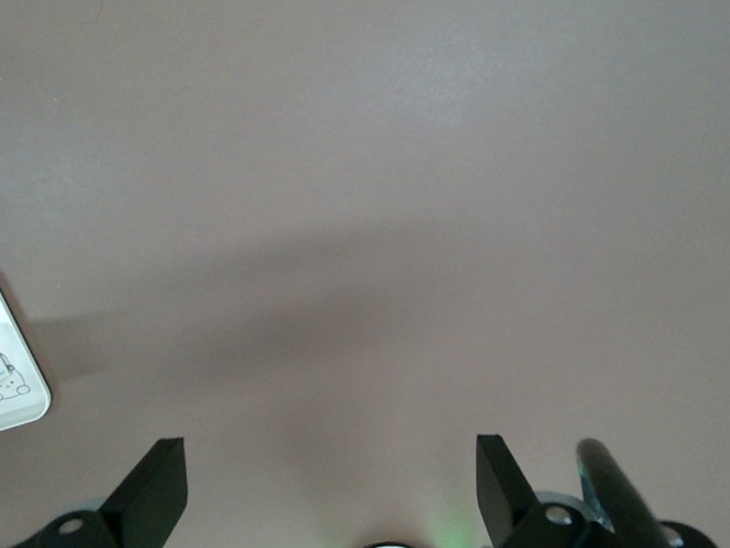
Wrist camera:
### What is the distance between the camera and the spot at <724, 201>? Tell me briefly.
The camera depth at the spot at <724, 201> is 559 millimeters.

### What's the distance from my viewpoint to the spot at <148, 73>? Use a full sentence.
The range from the camera to the spot at <148, 73> is 545 millimeters.

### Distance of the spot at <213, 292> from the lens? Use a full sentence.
The distance from the camera to the spot at <213, 292> is 607 millimeters.

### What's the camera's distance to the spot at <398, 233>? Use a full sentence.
The camera is separated from the spot at <398, 233> by 581 millimeters.

